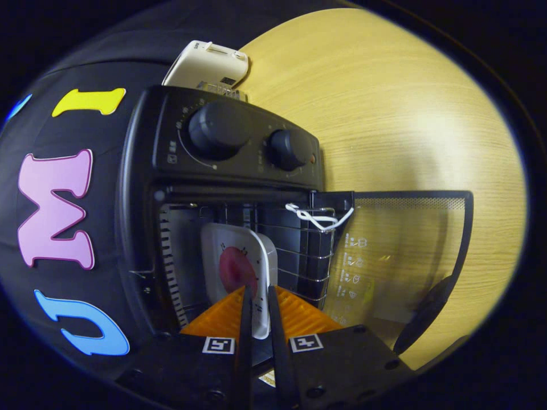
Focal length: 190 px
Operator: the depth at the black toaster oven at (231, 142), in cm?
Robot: About 9.2 cm
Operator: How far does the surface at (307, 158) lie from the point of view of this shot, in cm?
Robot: About 14.5 cm
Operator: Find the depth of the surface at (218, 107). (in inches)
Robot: About 3.4 in
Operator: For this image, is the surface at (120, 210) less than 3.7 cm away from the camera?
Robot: No
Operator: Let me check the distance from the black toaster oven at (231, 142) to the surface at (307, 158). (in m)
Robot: About 0.073 m
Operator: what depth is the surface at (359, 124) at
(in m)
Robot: About 0.179 m
